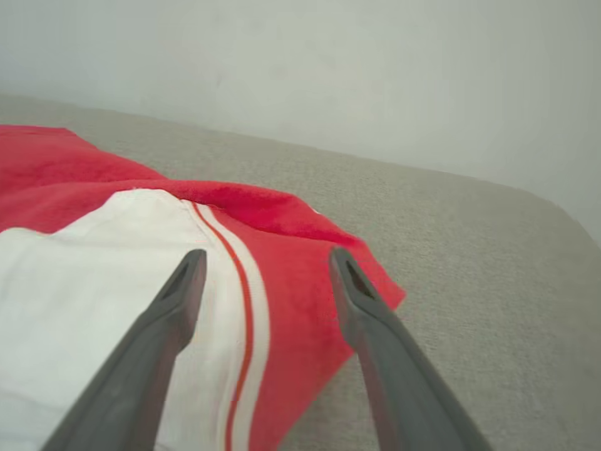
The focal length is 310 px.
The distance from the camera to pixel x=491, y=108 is 48.5cm.
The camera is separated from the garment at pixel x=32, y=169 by 21.0cm.
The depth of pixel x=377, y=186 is 33.8cm.
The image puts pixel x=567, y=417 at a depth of 19.8cm.
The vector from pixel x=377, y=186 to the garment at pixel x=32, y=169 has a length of 31.1cm.
